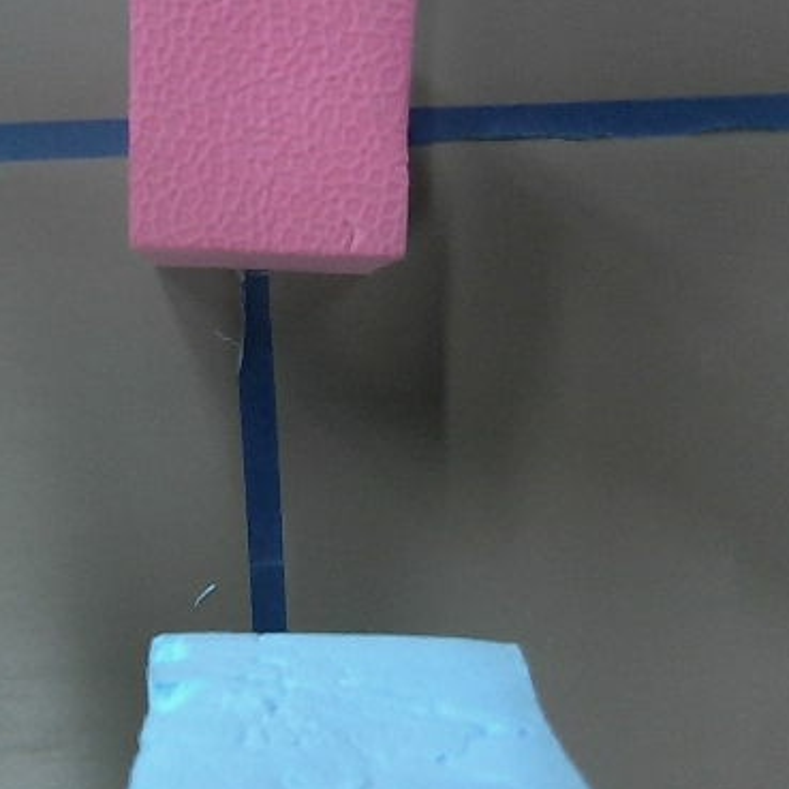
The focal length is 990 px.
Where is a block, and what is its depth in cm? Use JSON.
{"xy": [268, 63], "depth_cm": 20.4}
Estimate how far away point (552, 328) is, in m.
0.274
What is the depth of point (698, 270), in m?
0.273
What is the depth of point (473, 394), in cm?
27.5
